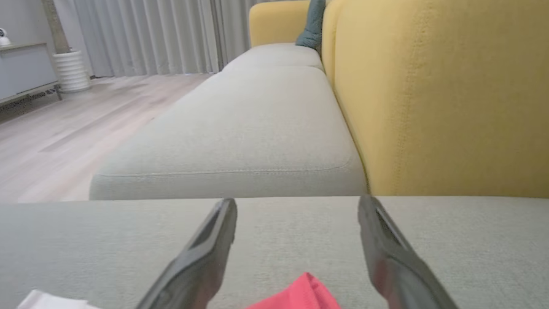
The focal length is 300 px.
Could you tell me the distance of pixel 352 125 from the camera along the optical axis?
78.3 cm

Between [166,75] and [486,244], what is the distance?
153.61 inches

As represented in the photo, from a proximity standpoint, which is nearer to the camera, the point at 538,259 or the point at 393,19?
the point at 538,259

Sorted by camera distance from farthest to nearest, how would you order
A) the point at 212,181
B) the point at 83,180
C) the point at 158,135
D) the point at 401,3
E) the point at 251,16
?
the point at 251,16 > the point at 83,180 > the point at 158,135 > the point at 212,181 > the point at 401,3

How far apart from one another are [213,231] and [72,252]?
12.20 inches

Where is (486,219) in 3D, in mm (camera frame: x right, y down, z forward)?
(249, 75, 331)

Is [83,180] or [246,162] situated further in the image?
[83,180]

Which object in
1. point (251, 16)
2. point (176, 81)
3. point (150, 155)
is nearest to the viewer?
point (150, 155)

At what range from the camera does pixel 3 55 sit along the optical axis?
2.317 m

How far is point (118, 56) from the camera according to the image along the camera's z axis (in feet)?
12.471

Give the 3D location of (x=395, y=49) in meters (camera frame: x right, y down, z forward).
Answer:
(0.183, -0.159, 0.462)

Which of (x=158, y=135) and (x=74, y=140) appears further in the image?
(x=74, y=140)

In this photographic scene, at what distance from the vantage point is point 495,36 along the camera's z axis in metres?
0.384

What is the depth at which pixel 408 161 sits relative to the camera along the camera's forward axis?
18.99 inches

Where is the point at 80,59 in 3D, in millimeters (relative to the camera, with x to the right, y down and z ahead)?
(-1920, -930, 3160)

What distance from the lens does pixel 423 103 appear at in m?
0.440

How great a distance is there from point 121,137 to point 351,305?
1853 millimetres

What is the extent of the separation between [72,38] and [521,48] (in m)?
4.164

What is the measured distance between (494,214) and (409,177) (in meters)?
0.159

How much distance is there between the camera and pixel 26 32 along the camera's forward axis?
9.546 feet

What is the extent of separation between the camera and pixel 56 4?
10.771ft

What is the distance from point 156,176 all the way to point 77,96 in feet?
9.767

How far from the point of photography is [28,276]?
0.290m
